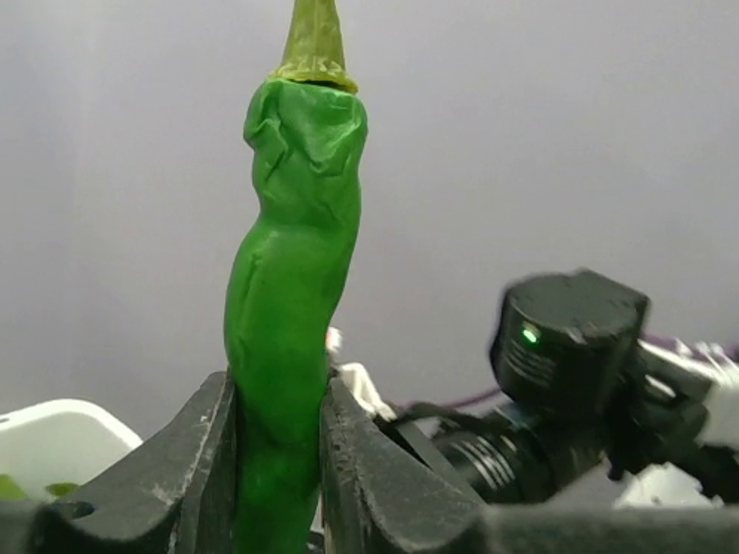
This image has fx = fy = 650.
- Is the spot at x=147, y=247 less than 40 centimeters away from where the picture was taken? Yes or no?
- No.
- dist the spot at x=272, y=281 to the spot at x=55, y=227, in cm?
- ~71.8 centimeters.
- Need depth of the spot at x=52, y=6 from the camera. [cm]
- ~67.3 centimeters.
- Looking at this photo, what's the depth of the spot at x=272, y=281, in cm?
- ~12.0 centimeters.
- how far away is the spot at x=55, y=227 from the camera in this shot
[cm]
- ~74.0 centimeters.
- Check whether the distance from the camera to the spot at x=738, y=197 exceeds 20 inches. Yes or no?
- Yes.
